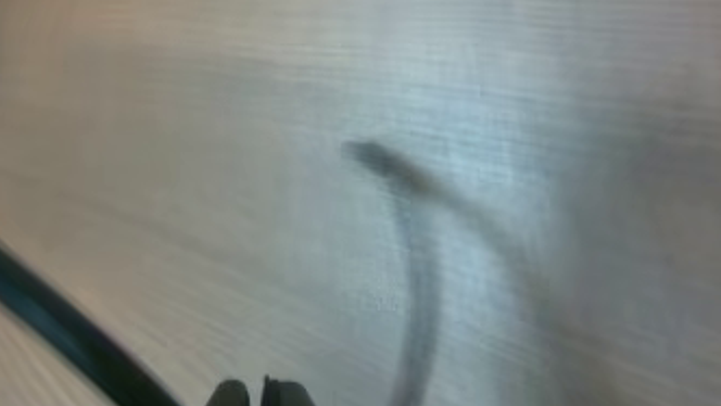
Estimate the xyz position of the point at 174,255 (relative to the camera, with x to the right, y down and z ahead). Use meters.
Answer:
(-0.077, 0.022, 0.287)

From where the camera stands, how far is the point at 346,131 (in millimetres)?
248

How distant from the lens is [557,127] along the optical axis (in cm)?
20.3

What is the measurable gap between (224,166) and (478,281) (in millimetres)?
122

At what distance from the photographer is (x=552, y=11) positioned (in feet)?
0.70

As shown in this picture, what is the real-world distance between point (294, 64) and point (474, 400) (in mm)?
142

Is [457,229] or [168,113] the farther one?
[168,113]

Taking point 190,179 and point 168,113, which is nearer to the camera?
point 190,179

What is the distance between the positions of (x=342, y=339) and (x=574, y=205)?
82 mm

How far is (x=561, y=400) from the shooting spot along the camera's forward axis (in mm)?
185

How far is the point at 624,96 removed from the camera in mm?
194

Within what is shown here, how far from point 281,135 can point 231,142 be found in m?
0.03

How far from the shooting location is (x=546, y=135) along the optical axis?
0.20m

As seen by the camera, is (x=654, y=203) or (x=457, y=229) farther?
(x=457, y=229)

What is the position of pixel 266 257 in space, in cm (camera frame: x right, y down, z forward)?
(-3.5, 2.0, 25.6)

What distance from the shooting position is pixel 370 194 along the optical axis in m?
0.23

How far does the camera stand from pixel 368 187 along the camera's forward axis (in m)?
0.24

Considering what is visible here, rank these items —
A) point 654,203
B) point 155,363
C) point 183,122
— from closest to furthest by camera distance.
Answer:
1. point 654,203
2. point 155,363
3. point 183,122

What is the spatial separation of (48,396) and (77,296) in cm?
4.7

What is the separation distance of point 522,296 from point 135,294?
171 mm

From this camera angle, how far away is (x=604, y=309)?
0.605 feet

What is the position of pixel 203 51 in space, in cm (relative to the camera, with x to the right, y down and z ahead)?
(-7.2, -6.9, 31.1)

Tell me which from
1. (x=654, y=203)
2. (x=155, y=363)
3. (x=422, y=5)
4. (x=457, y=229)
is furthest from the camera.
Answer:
(x=155, y=363)
